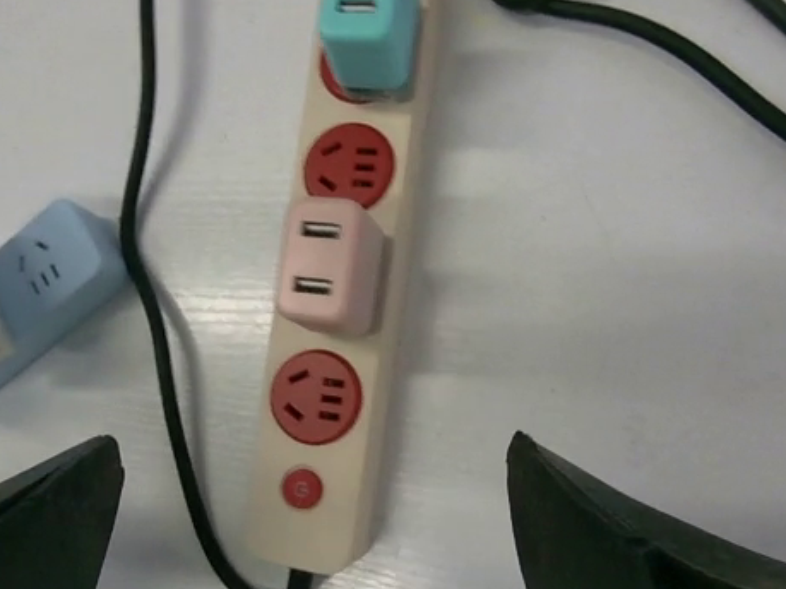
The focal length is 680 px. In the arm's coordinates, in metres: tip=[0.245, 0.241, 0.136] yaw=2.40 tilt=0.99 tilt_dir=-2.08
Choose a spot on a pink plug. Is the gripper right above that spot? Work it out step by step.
Pink plug: pixel (331, 264)
Where the gripper would land: (428, 439)
Gap right in the image ≈ -0.019 m
Gap up in the image ≈ 0.060 m
Image right, in the arm's axes = (cos(yaw), sin(yaw)) = (cos(2.40), sin(2.40)) = (-0.737, 0.675)
Image up, in the arm's axes = (-sin(yaw), cos(yaw)) = (-0.675, -0.737)
Move = gap right * image right + gap up * image up = -0.019 * (-0.737, 0.675) + 0.060 * (-0.675, -0.737) = (-0.026, -0.057) m
Goal = tip + move = (0.245, 0.241) + (-0.026, -0.057) = (0.219, 0.184) m
Distance to move = sqrt((-0.026)^2 + (-0.057)^2) = 0.063 m
Lined up (within 0.02 m)? 0.063 >= 0.02, so no
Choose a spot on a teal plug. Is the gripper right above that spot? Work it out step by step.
Teal plug: pixel (369, 24)
Where the gripper would land: (428, 439)
Gap right in the image ≈ -0.003 m
Gap up in the image ≈ 0.133 m
Image right, in the arm's axes = (cos(yaw), sin(yaw)) = (cos(2.40), sin(2.40)) = (-0.737, 0.675)
Image up, in the arm's axes = (-sin(yaw), cos(yaw)) = (-0.675, -0.737)
Move = gap right * image right + gap up * image up = -0.003 * (-0.737, 0.675) + 0.133 * (-0.675, -0.737) = (-0.088, -0.100) m
Goal = tip + move = (0.245, 0.241) + (-0.088, -0.100) = (0.157, 0.141) m
Distance to move = sqrt((-0.088)^2 + (-0.100)^2) = 0.133 m
Lined up (within 0.02 m)? 0.133 >= 0.02, so no
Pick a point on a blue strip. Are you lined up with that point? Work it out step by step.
Blue strip: pixel (29, 290)
Where the gripper would land: (428, 439)
Gap right in the image ≈ -0.178 m
Gap up in the image ≈ 0.067 m
Image right, in the arm's axes = (cos(yaw), sin(yaw)) = (cos(2.40), sin(2.40)) = (-0.737, 0.675)
Image up, in the arm's axes = (-sin(yaw), cos(yaw)) = (-0.675, -0.737)
Move = gap right * image right + gap up * image up = -0.178 * (-0.737, 0.675) + 0.067 * (-0.675, -0.737) = (0.086, -0.170) m
Goal = tip + move = (0.245, 0.241) + (0.086, -0.170) = (0.331, 0.071) m
Distance to move = sqrt(0.086^2 + (-0.170)^2) = 0.191 m
Lined up (within 0.02 m)? 0.191 >= 0.02, so no
